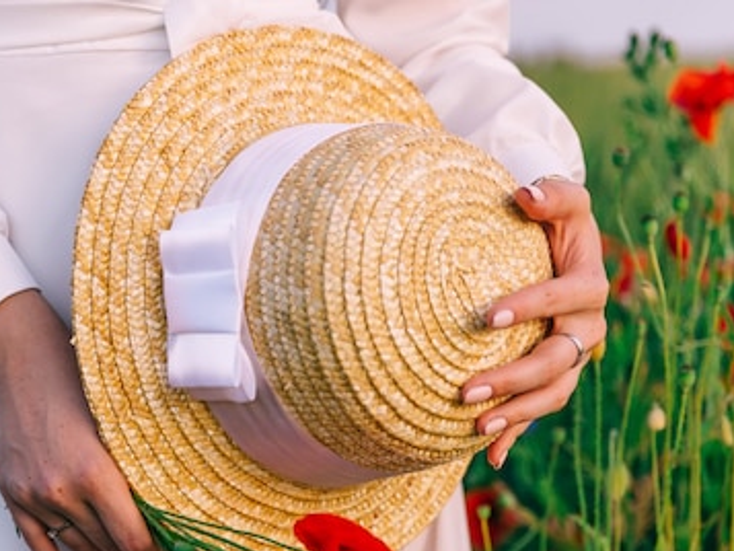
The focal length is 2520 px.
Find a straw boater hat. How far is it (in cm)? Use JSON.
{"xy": [311, 282], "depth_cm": 146.7}
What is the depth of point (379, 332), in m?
1.473
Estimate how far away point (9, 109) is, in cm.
162.8
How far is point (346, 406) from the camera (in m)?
1.497
